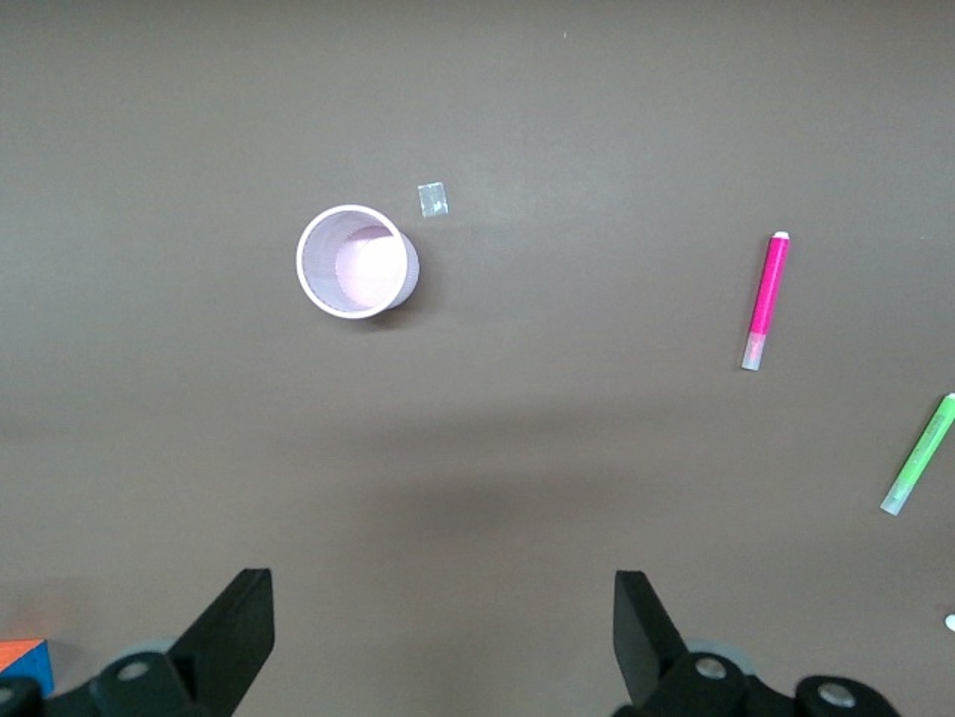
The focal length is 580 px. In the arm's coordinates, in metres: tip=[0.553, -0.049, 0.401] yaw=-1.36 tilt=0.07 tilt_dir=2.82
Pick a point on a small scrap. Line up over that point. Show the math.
Small scrap: pixel (434, 199)
Where the gripper would land: (486, 367)
Error right in the picture ≈ -0.046 m
Error up in the picture ≈ 0.159 m
Picture right, in the arm's axes = (cos(yaw), sin(yaw)) = (cos(-1.36), sin(-1.36)) = (0.209, -0.978)
Picture up, in the arm's axes = (-sin(yaw), cos(yaw)) = (0.978, 0.209)
Move = error right × picture right + error up × picture up = -0.046 × (0.209, -0.978) + 0.159 × (0.978, 0.209) = (0.146, 0.078) m
Goal = tip + move = (0.553, -0.049) + (0.146, 0.078) = (0.699, 0.029) m
Length of the move = √(0.146² + 0.078²) = 0.166 m
Already lined up (within 0.02 m)? 0.166 ≥ 0.02, so no
